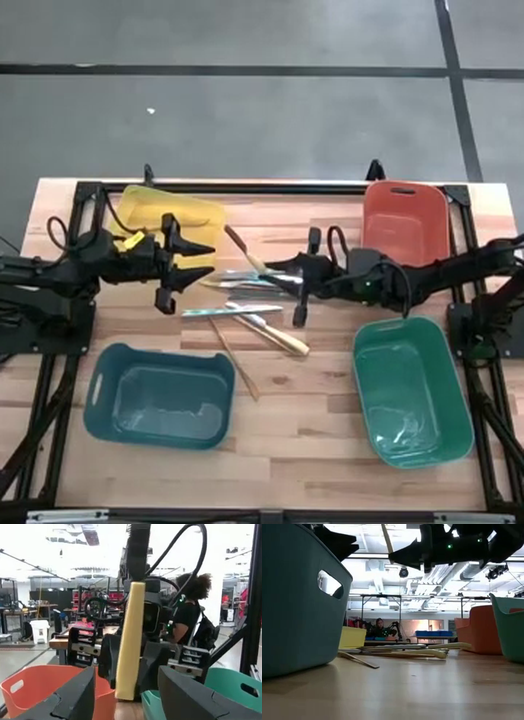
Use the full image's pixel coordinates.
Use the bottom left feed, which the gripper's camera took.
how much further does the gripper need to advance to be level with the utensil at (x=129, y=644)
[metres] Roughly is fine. 0.08 metres
